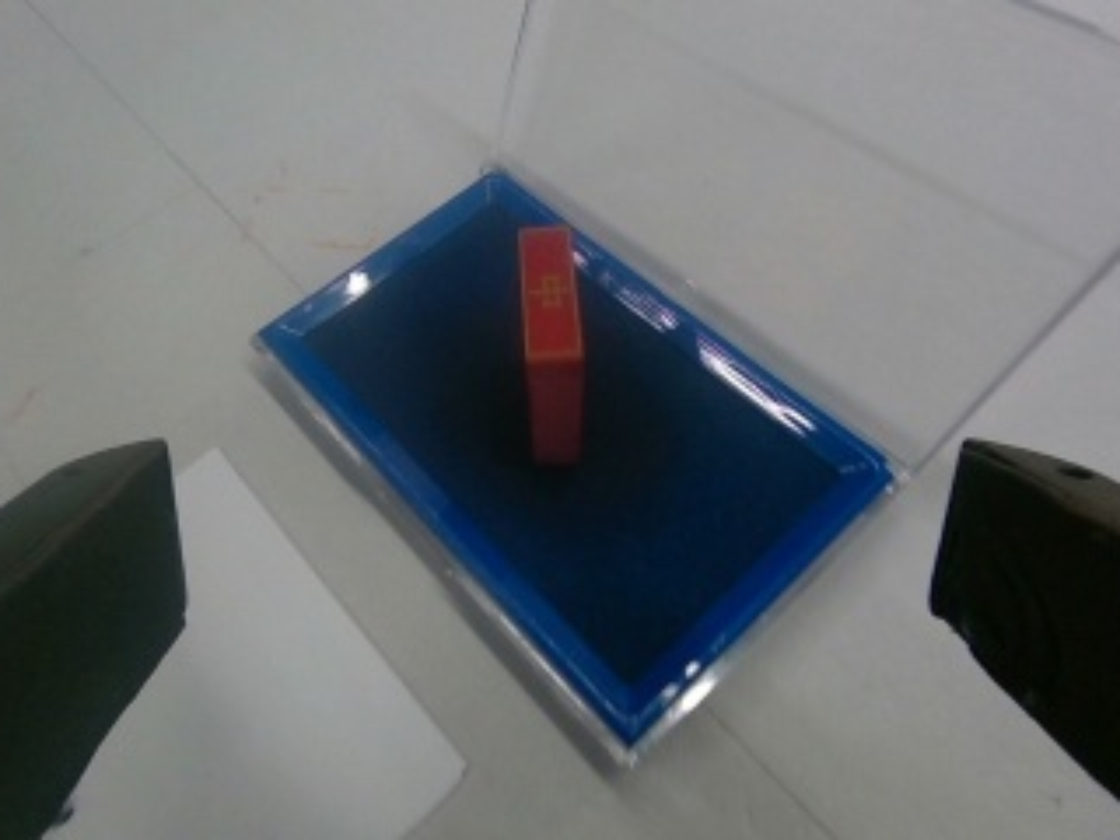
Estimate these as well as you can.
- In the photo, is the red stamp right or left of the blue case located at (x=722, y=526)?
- Left.
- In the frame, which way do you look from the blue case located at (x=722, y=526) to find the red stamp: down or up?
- Up.
